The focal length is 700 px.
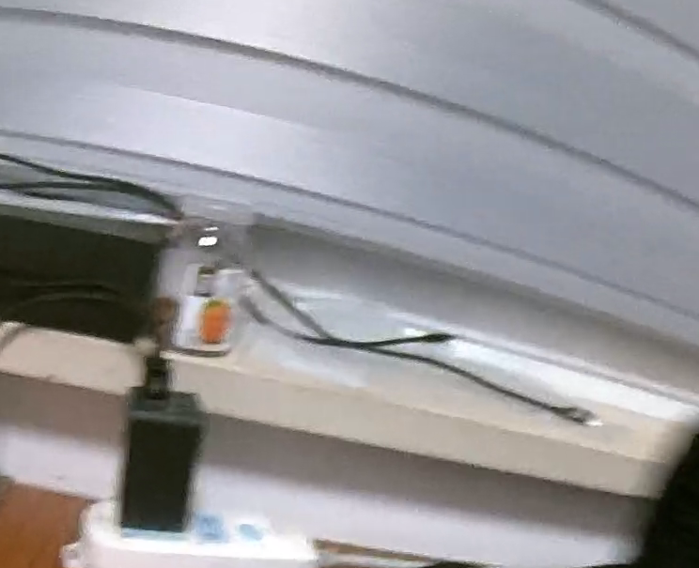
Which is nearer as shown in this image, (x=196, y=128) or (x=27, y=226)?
(x=27, y=226)

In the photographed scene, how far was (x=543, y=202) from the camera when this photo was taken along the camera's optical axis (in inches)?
19.60

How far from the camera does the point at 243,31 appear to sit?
0.450m

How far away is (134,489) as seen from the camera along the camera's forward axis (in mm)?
333

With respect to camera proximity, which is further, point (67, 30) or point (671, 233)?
point (671, 233)

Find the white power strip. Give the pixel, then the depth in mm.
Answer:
(192, 552), 338 mm

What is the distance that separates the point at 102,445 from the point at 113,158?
18.8 centimetres

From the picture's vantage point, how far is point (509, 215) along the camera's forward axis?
49.6 cm

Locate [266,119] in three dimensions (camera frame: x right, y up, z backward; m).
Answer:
(-0.055, 0.111, -0.462)

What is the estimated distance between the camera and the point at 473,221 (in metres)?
0.492

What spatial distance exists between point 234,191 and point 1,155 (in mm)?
157

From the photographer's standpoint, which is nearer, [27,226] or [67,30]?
[27,226]

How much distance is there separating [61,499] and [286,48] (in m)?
0.324

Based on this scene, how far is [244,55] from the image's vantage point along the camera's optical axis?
453 millimetres

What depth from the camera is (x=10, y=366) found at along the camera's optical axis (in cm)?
35.7

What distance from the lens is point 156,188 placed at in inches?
17.73

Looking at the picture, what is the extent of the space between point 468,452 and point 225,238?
18.6 cm

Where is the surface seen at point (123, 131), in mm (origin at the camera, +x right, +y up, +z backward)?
(-149, 106, -449)
